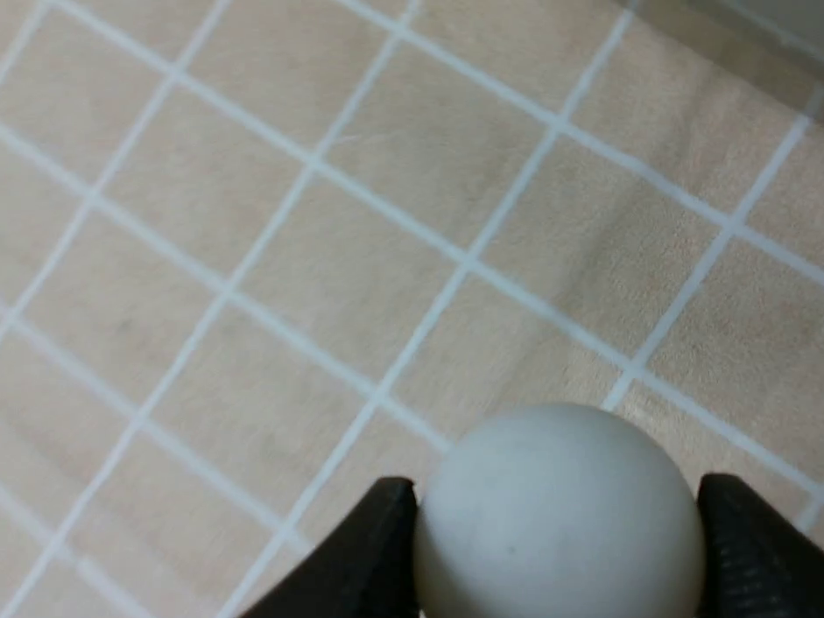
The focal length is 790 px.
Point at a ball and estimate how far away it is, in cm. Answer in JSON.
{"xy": [559, 530], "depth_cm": 9.2}
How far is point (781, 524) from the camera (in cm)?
10.0
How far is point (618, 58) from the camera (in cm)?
18.6
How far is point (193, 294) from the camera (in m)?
0.201
